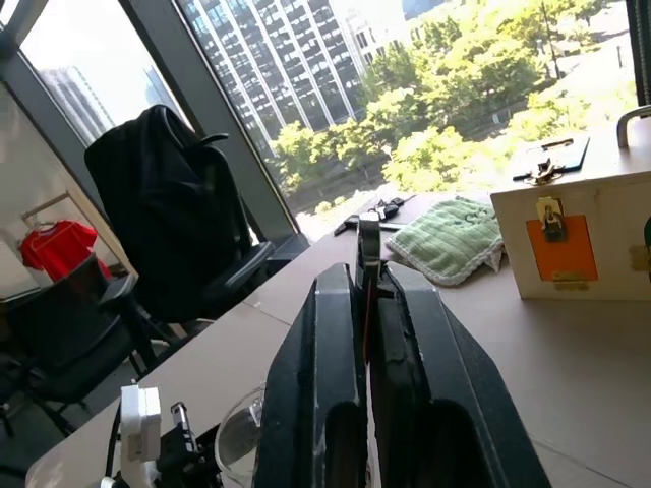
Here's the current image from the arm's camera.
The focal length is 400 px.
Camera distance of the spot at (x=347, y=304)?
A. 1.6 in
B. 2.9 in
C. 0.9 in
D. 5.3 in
B.
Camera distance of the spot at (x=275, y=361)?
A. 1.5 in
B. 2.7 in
B.
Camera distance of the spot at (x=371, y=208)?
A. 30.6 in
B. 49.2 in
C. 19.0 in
A.
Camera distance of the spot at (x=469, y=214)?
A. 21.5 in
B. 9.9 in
A.
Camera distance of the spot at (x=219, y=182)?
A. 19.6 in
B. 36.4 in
B.
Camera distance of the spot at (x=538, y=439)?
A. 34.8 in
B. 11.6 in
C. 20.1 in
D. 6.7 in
B.
